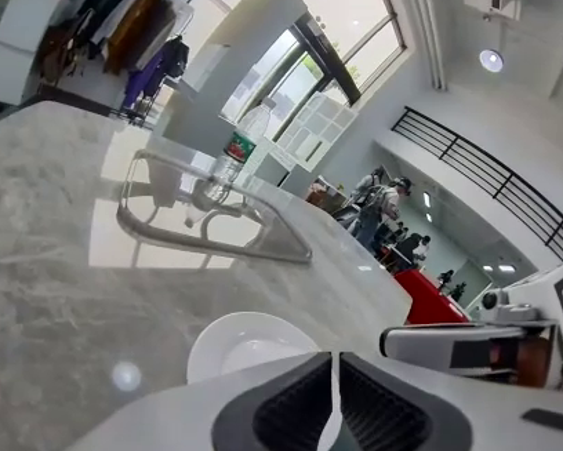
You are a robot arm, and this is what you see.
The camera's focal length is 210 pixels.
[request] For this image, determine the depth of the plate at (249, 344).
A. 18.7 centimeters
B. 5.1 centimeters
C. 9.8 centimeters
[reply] A.
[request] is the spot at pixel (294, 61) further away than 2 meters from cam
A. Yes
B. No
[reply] A.
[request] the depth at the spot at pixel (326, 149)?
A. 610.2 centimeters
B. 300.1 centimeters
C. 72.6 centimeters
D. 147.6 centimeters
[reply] B.
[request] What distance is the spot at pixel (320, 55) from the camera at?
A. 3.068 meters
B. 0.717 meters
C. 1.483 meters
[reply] A.
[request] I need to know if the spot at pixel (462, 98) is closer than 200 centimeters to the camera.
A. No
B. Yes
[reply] A.
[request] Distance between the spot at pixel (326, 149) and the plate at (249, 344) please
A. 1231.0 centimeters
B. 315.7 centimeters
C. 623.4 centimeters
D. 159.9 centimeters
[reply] B.
